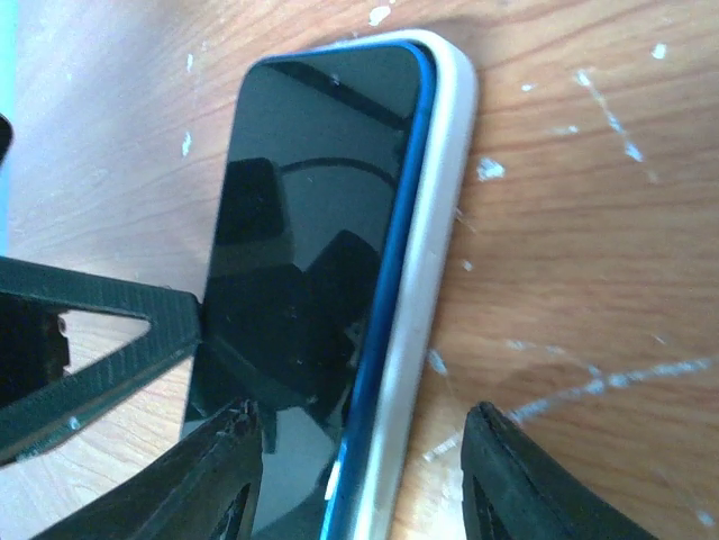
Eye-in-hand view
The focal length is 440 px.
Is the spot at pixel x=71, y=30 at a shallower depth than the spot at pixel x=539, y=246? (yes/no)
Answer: No.
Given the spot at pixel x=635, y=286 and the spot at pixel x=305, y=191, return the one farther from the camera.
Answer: The spot at pixel x=305, y=191.
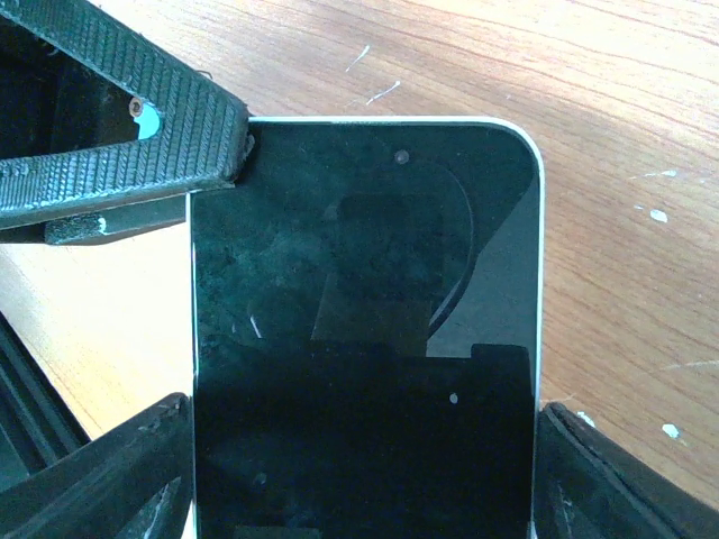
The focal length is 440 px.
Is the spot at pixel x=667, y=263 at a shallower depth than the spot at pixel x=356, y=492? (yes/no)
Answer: No.
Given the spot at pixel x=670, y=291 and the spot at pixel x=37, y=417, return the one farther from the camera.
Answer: The spot at pixel x=37, y=417.
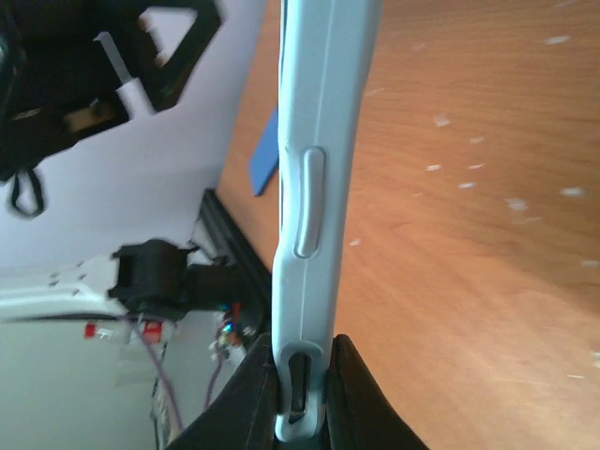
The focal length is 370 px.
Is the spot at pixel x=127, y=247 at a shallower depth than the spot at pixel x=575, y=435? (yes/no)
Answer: No.
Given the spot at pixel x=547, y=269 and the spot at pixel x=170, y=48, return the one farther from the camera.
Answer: The spot at pixel x=170, y=48.
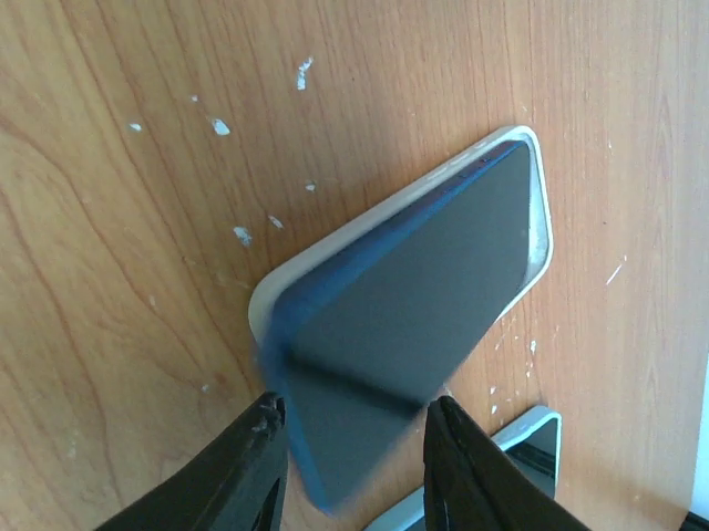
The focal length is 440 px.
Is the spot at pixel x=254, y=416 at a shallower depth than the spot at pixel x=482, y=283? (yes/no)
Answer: Yes.
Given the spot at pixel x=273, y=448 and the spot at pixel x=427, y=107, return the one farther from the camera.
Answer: The spot at pixel x=427, y=107.
